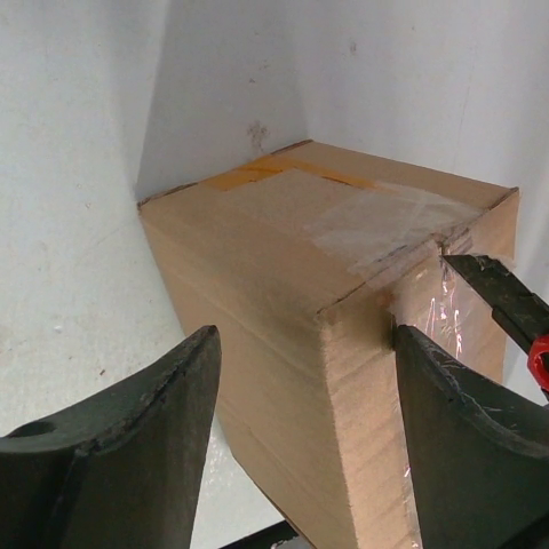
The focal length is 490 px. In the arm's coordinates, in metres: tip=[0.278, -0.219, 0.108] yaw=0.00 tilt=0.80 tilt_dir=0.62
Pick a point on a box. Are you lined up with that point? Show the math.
Box: at (299, 243)
Spot straight below the gripper: (306, 334)
Gap right in the image ~ 0.011 m
Gap up in the image ~ 0.021 m
Image right, in the arm's axes = (cos(yaw), sin(yaw)) = (cos(0.00), sin(0.00)) = (1.000, 0.000)
Image up, in the arm's axes = (-sin(yaw), cos(yaw)) = (0.000, 1.000)
Move = gap right * image right + gap up * image up = 0.011 * (1.000, 0.000) + 0.021 * (0.000, 1.000) = (0.011, 0.021) m
Target = tip + move = (0.278, -0.219) + (0.011, 0.021) = (0.289, -0.198) m
Distance to move = sqrt(0.011**2 + 0.021**2) = 0.024 m
Lined up (within 0.02 m)? 0.024 >= 0.02, so no
